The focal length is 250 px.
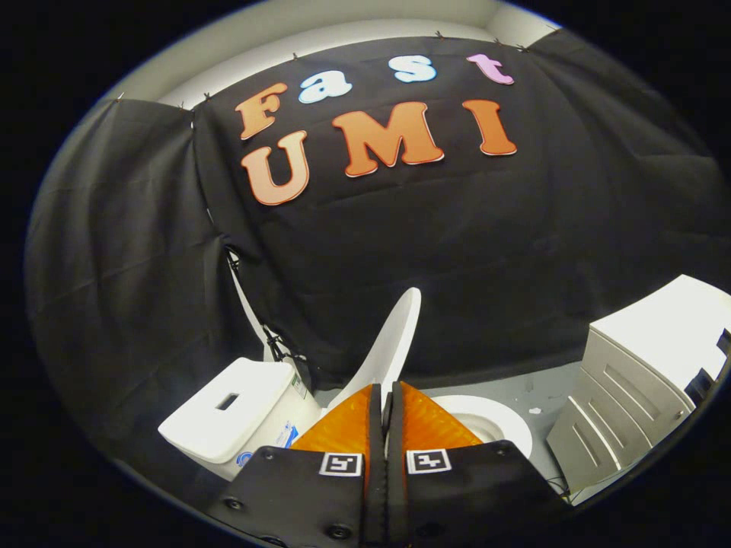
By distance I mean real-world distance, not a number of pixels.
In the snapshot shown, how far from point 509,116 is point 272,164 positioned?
1.09 meters

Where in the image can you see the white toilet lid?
[394, 339]

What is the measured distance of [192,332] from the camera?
0.89m

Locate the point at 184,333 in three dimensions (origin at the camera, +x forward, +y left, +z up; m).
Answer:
(0.839, 0.820, -0.297)

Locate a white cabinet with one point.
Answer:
[640, 380]

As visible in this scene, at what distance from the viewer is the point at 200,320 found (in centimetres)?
95.6

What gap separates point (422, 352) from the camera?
44.65 inches

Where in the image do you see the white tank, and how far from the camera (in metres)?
(233, 411), 0.415 metres

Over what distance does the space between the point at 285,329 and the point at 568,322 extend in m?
1.59

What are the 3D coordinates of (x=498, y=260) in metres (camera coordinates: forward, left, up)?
(0.913, -0.550, 0.066)

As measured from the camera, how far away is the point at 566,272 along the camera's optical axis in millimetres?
864

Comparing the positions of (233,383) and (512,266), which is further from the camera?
(512,266)

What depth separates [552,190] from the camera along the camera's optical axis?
77.1 centimetres

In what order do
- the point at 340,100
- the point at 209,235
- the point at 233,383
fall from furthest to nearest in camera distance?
the point at 209,235, the point at 340,100, the point at 233,383

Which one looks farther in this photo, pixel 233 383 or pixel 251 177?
pixel 251 177

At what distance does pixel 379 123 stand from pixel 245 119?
71.6cm

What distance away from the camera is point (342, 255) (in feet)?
3.44

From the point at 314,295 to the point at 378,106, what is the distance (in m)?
1.02

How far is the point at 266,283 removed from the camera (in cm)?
128.6

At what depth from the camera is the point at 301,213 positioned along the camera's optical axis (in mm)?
1024
